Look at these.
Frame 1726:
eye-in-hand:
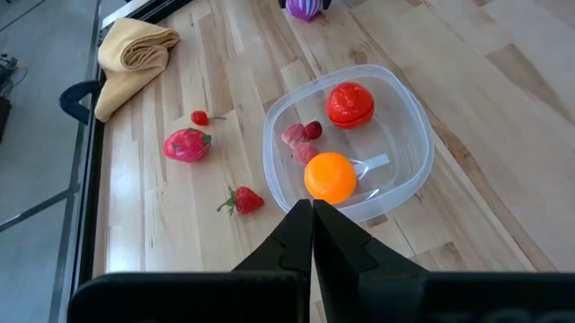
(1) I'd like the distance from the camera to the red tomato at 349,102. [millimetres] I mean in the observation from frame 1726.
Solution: 308
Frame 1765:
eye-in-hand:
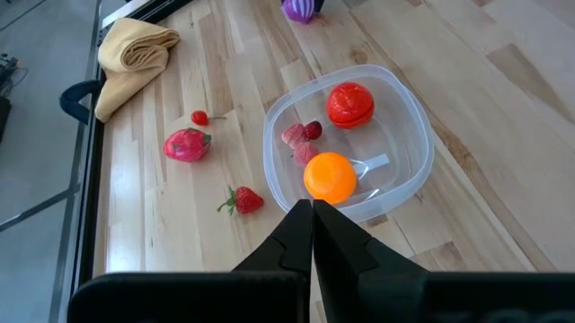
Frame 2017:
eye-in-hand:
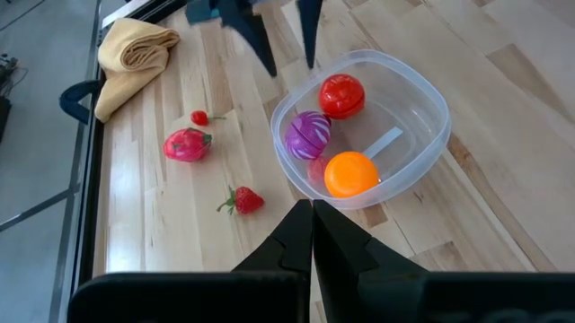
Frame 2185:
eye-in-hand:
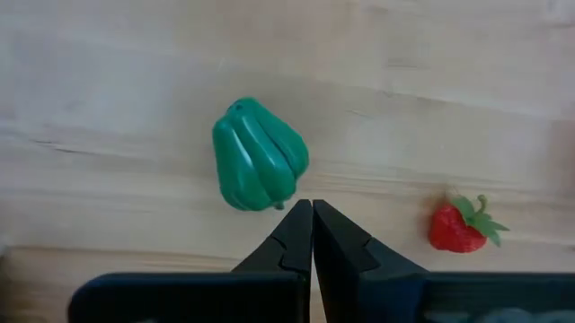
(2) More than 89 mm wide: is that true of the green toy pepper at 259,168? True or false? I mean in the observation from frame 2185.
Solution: False.
